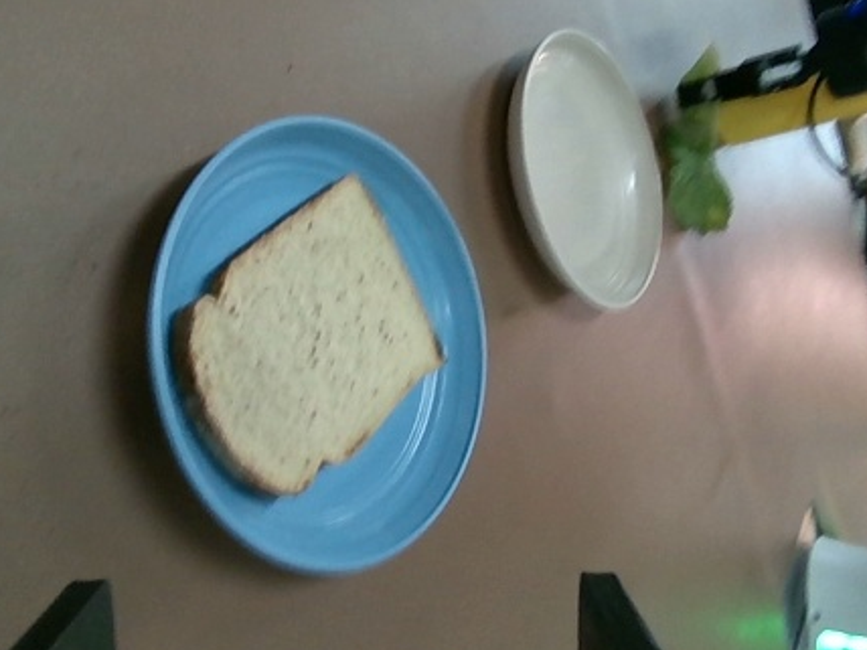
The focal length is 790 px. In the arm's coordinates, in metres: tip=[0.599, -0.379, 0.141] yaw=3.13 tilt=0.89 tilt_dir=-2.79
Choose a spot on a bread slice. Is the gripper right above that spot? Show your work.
Bread slice: at (306, 343)
Where the gripper would land: (36, 542)
Gap right in the image ~ 0.099 m
Gap up in the image ~ 0.073 m
Image right, in the arm's axes = (cos(yaw), sin(yaw)) = (cos(3.13), sin(3.13)) = (-1.000, 0.012)
Image up, in the arm's axes = (-sin(yaw), cos(yaw)) = (-0.012, -1.000)
Move = gap right * image right + gap up * image up = 0.099 * (-1.000, 0.012) + 0.073 * (-0.012, -1.000) = (-0.100, -0.072) m
New position = tip + move = (0.599, -0.379) + (-0.100, -0.072) = (0.499, -0.451) m
Length of the move = sqrt((-0.100)**2 + (-0.072)**2) = 0.123 m
Lined up (within 0.02 m)? 0.123 >= 0.02, so no
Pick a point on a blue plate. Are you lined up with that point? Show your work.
Blue plate: at (369, 505)
Where the gripper would land: (36, 542)
Gap right in the image ~ 0.145 m
Gap up in the image ~ 0.004 m
Image right, in the arm's axes = (cos(yaw), sin(yaw)) = (cos(3.13), sin(3.13)) = (-1.000, 0.012)
Image up, in the arm's axes = (-sin(yaw), cos(yaw)) = (-0.012, -1.000)
Move = gap right * image right + gap up * image up = 0.145 * (-1.000, 0.012) + 0.004 * (-0.012, -1.000) = (-0.145, -0.002) m
New position = tip + move = (0.599, -0.379) + (-0.145, -0.002) = (0.454, -0.381) m
Length of the move = sqrt((-0.145)**2 + (-0.002)**2) = 0.145 m
Lined up (within 0.02 m)? 0.145 >= 0.02, so no
